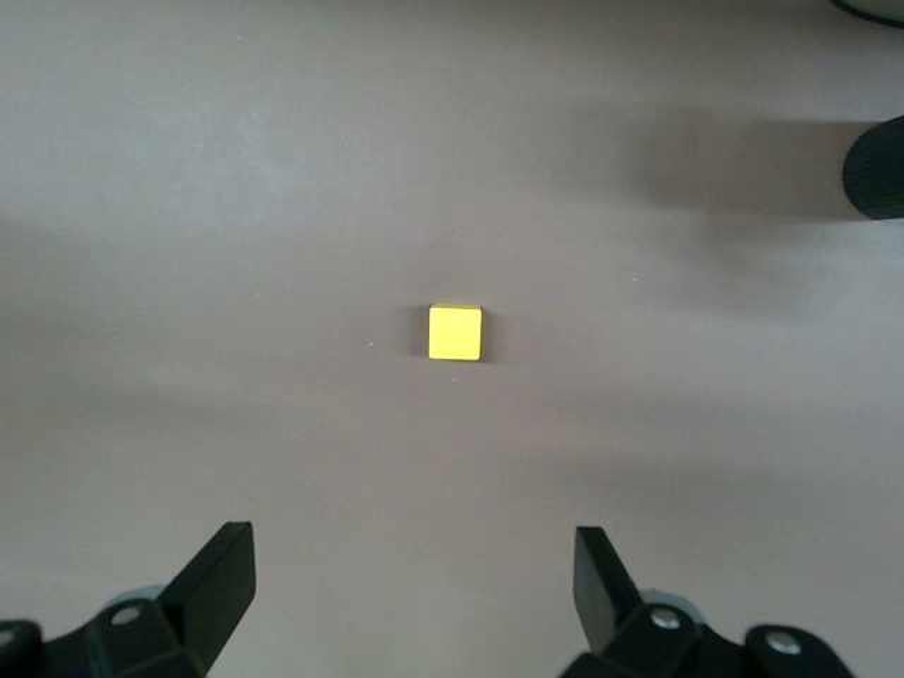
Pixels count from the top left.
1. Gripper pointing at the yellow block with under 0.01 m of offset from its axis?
no
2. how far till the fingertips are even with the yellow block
0.379 m
